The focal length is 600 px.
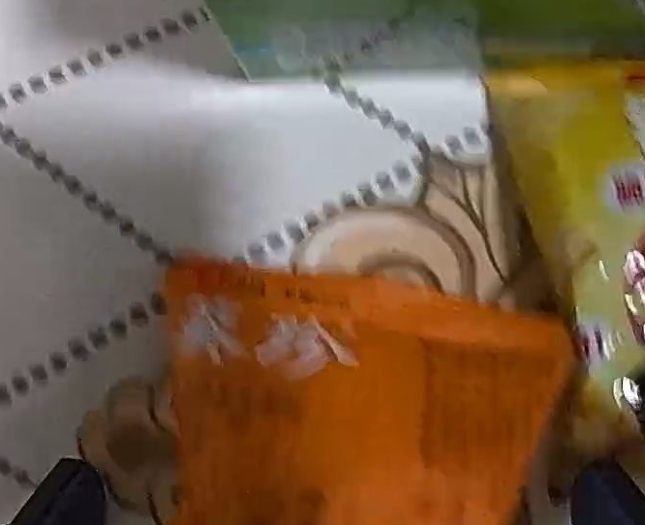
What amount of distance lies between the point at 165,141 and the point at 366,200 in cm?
4.3

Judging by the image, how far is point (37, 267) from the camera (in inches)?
4.49

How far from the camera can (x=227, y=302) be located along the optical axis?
109 mm

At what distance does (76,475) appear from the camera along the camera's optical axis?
9.3 centimetres

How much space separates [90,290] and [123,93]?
0.042 meters

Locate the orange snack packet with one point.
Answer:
(339,506)

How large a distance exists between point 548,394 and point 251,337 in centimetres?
5.6

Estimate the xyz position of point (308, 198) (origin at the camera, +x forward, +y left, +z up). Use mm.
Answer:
(119, 3, 13)

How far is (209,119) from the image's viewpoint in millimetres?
119

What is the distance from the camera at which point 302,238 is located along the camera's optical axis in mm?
117

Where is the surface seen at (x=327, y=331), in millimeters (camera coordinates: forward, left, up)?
(108, -1, -12)

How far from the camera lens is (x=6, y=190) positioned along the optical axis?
0.379 feet

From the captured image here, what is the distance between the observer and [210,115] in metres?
0.119

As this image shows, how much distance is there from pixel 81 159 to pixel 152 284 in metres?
0.031

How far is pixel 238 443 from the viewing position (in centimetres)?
10.3
